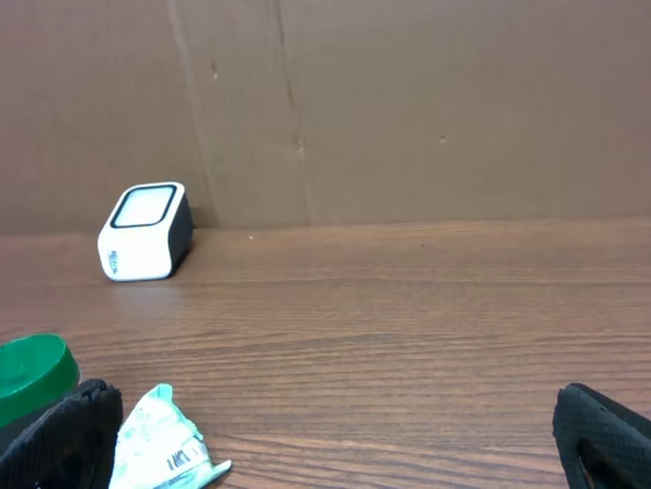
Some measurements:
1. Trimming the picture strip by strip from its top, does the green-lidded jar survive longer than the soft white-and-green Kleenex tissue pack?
no
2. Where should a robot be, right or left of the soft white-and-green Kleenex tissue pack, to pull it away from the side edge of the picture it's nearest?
right
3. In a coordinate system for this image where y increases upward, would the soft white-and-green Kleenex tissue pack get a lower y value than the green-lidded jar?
yes
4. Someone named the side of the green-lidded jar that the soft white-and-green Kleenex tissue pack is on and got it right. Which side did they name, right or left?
right
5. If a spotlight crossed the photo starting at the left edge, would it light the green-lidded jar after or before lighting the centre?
before
